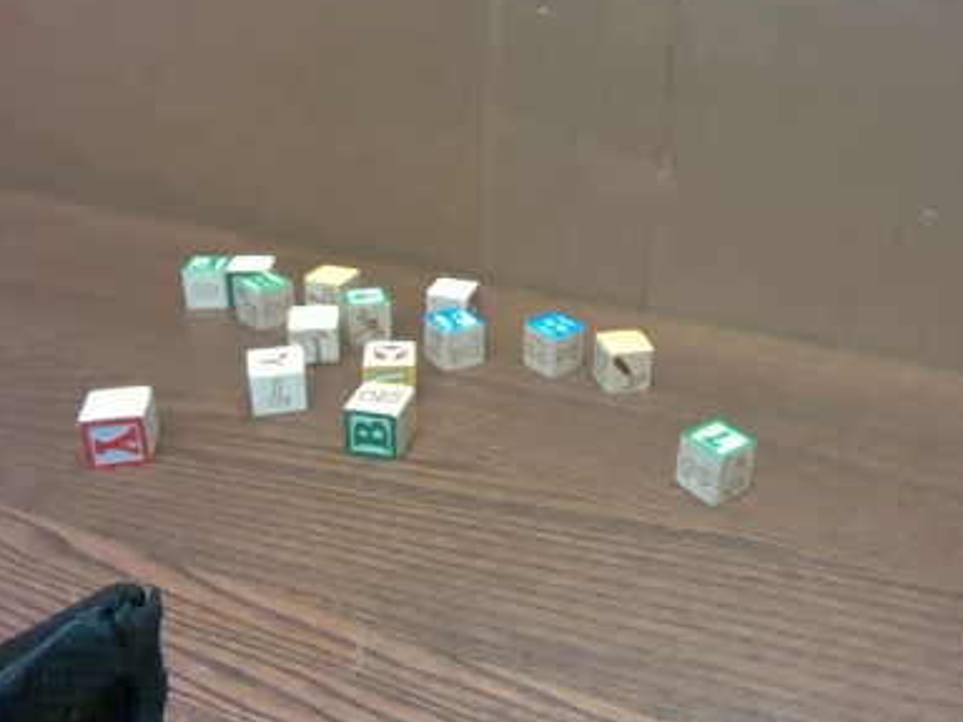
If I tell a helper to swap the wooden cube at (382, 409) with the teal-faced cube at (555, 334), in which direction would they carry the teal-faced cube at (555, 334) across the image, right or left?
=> left
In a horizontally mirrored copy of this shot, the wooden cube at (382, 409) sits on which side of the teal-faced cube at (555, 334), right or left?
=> right
